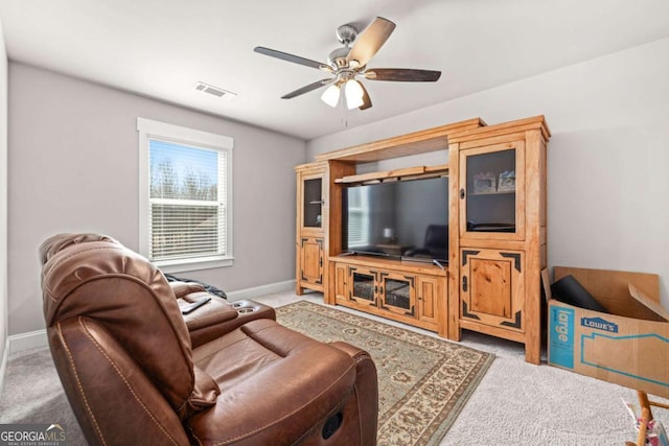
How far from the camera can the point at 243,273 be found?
412 centimetres

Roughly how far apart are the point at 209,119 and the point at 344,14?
8.15 ft

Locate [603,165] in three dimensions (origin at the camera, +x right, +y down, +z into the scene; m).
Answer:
(2.29, -0.49, 2.48)

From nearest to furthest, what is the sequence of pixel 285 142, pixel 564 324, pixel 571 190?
1. pixel 564 324
2. pixel 571 190
3. pixel 285 142

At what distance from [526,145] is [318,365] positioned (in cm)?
234

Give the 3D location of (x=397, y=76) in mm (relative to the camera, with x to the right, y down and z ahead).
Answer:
(452, -1046, 2090)

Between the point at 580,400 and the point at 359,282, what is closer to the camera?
the point at 580,400

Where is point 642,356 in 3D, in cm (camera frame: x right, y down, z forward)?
(200, 87, 190)

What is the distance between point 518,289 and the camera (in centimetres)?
237

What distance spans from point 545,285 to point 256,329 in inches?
89.3

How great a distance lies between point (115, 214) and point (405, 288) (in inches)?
123

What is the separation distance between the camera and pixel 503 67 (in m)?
2.63

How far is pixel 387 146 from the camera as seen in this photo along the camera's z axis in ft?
10.8

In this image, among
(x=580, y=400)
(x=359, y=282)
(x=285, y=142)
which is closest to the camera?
(x=580, y=400)

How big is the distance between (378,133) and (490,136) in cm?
177

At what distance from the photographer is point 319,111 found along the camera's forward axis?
12.0ft

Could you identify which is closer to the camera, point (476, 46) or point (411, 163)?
point (476, 46)

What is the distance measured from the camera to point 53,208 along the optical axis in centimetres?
269

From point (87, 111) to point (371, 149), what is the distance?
9.57ft

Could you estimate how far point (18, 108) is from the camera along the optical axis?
2523 millimetres

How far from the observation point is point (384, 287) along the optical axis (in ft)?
10.7

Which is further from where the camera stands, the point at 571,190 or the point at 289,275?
the point at 289,275

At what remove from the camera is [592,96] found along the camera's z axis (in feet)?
8.29
